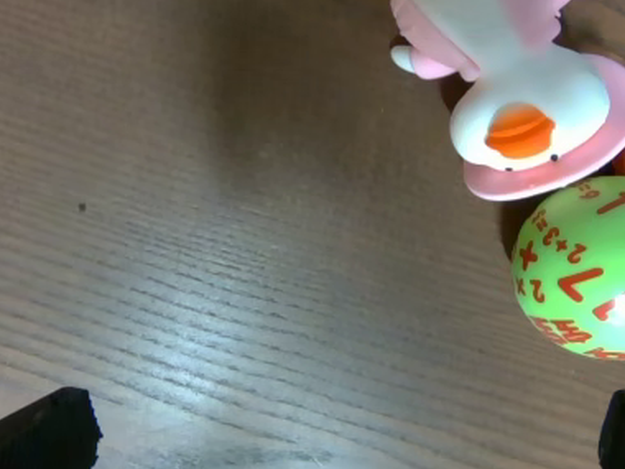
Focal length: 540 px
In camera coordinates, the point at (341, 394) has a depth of 9.0 inches.
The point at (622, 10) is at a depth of 8.1 inches.
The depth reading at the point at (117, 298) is 8.6 inches.
